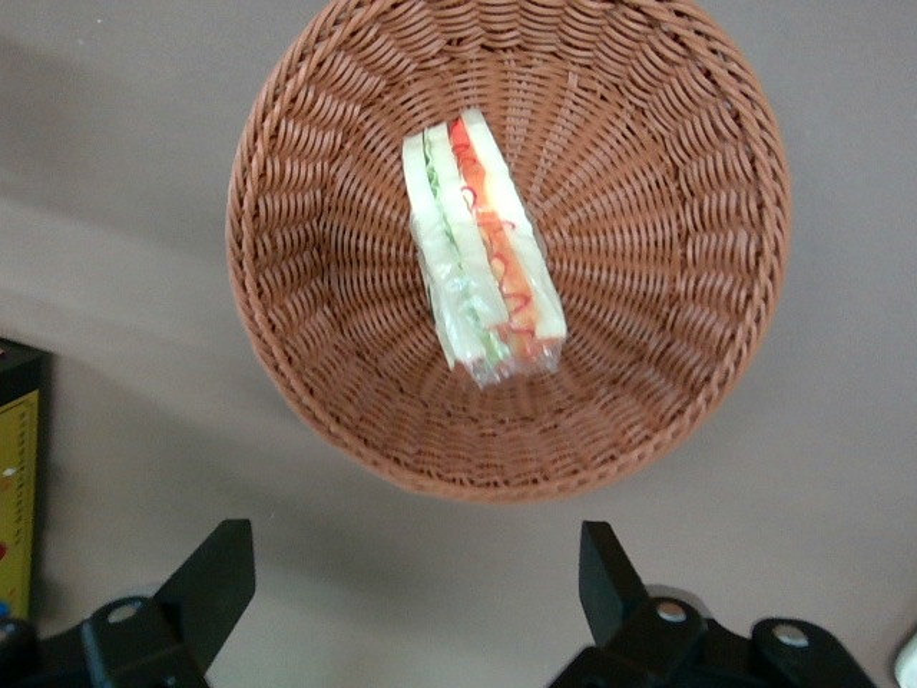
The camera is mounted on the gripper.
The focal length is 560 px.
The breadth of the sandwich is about 5.5 centimetres.
